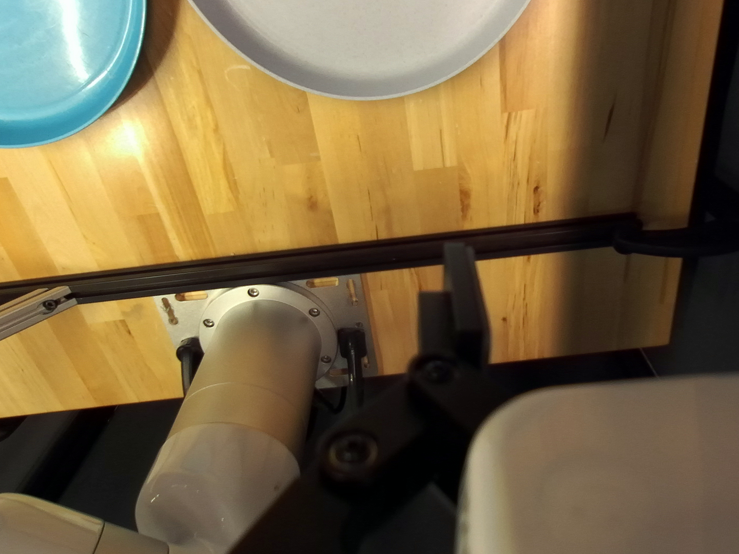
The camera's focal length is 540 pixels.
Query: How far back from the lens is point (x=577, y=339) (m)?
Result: ~0.519 meters
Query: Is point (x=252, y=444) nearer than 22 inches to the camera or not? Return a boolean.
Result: true
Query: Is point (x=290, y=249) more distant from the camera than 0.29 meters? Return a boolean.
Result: true
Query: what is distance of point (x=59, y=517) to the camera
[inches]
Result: ~10.5 inches
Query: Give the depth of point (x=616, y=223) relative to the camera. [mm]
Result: ~440 millimeters
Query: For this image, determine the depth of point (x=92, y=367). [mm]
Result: ~554 millimeters
